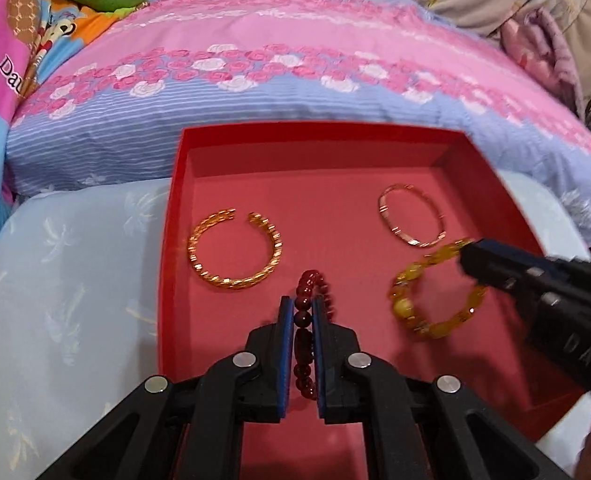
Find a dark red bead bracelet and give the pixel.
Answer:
[311,283]

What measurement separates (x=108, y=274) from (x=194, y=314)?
0.071m

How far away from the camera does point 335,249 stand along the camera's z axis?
0.636 ft

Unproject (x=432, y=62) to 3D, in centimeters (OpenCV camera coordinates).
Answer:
(22.6, -29.2, 37.2)

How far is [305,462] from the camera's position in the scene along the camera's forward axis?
11.7 cm

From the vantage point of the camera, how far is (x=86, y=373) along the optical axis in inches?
5.03

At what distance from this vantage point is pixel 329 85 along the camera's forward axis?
0.859 ft

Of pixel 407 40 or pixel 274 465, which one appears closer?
pixel 274 465

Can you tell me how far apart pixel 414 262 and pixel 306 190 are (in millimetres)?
97

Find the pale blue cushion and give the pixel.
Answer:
[66,276]

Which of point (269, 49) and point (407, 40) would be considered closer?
point (269, 49)

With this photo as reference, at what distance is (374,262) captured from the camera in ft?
0.628

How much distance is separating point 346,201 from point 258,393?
0.170 m

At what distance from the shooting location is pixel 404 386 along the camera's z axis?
0.218ft

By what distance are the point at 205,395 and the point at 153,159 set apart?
0.232m

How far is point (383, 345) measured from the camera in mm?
159

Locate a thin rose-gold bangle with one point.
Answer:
(411, 215)

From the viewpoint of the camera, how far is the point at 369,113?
0.249 meters

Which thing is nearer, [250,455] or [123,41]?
[250,455]

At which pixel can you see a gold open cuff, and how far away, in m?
(234,252), 0.184 m

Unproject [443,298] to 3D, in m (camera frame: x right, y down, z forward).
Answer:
(0.103, 0.041, 0.179)

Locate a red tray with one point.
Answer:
(301, 133)
